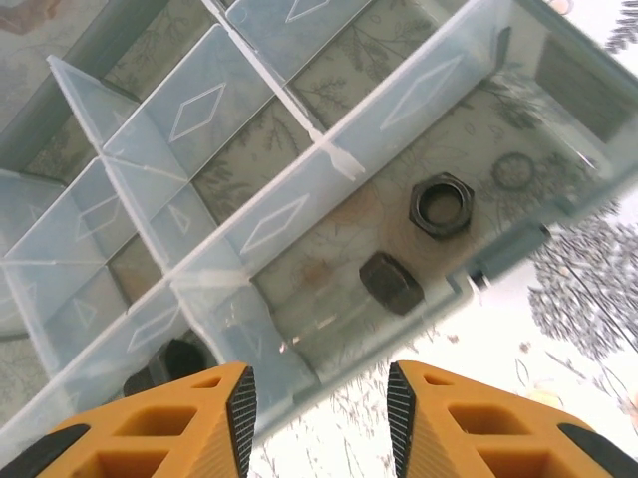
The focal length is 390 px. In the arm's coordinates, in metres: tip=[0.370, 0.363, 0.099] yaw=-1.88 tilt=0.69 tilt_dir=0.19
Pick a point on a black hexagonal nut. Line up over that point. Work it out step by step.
Black hexagonal nut: pixel (442, 184)
Going straight down, the gripper lands at: (362, 358)
Offset right in the image ≈ 0.025 m
Offset up in the image ≈ 0.062 m
Image right, in the arm's axes = (cos(yaw), sin(yaw)) = (cos(-1.88), sin(-1.88)) = (-0.304, -0.953)
Image up, in the arm's axes = (-sin(yaw), cos(yaw)) = (0.953, -0.304)
Move = offset right × image right + offset up × image up = 0.025 × (-0.304, -0.953) + 0.062 × (0.953, -0.304) = (0.051, -0.043) m
Target = tip + move = (0.370, 0.363) + (0.051, -0.043) = (0.421, 0.320) m
Length of the move = √(0.051² + (-0.043)²) = 0.067 m
Already lined up (within 0.02 m)? 0.067 ≥ 0.02, so no
